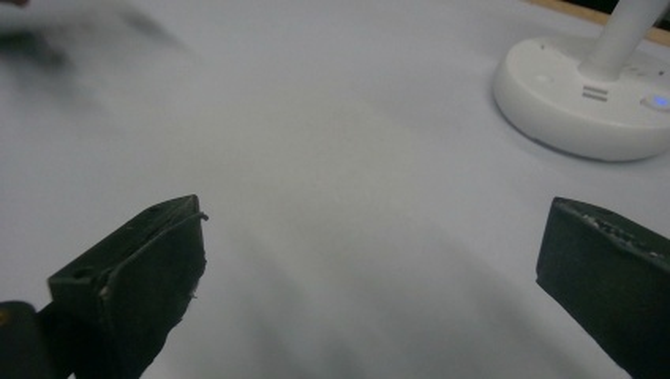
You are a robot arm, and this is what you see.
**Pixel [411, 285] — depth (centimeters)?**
15.7cm

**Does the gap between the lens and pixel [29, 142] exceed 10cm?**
yes

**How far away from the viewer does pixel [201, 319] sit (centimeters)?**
14.6cm

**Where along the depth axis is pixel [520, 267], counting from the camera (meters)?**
0.163m

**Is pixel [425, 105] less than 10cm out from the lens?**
no

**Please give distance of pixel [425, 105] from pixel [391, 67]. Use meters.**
0.056m

